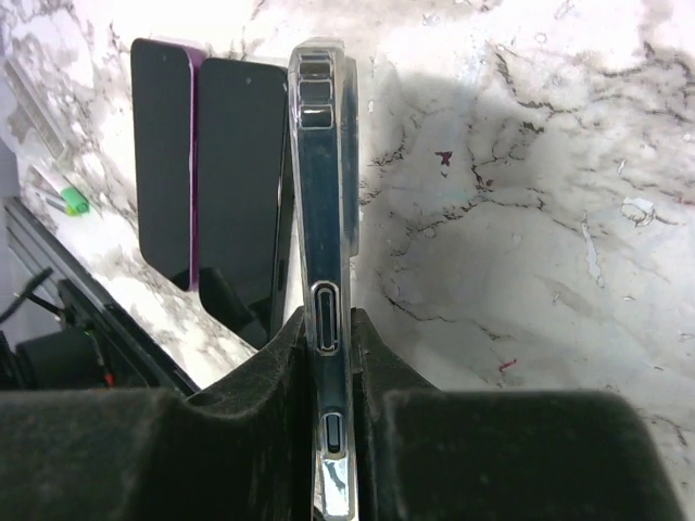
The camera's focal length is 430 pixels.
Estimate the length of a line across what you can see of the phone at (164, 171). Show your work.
Physical size: about 14.5 cm
Endpoints: (161, 273), (168, 43)
Size in the image = sqrt((168 - 161)^2 + (273 - 43)^2) = 230 px
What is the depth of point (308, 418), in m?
0.10
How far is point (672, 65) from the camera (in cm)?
10.8
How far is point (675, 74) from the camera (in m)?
0.11
